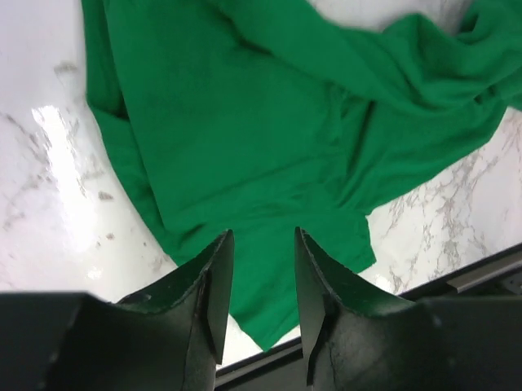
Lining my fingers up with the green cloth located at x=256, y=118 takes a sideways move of 5 millimetres left.
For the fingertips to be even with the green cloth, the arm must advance 133 millimetres.
